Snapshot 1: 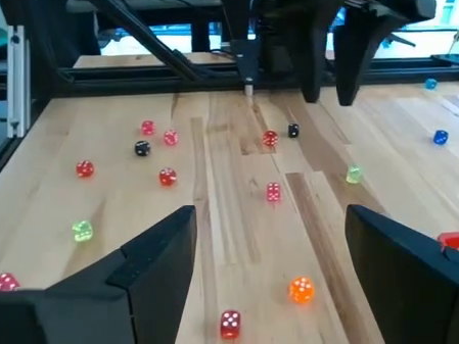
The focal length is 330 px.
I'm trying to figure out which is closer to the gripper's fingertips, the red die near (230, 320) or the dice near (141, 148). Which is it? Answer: red die
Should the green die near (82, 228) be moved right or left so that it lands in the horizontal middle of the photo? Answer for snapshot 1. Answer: right
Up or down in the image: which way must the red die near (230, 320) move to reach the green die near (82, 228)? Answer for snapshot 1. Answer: up
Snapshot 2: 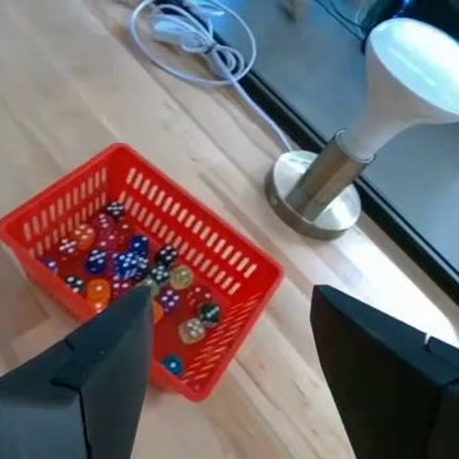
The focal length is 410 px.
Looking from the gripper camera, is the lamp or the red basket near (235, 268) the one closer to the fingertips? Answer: red basket
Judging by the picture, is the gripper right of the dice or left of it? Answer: right
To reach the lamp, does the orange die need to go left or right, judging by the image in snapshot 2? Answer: right
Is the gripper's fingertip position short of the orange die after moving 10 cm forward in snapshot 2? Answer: yes
